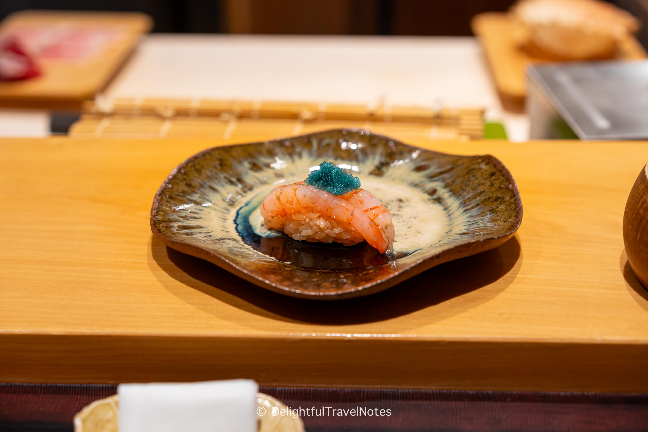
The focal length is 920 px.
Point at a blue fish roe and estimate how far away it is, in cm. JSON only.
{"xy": [332, 179], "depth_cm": 43.7}
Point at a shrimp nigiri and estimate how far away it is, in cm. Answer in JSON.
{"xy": [329, 211], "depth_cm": 43.3}
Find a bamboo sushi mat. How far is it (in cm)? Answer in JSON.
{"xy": [270, 121], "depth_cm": 64.5}
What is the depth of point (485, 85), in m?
0.85
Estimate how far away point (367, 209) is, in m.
0.43
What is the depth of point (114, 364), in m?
0.41
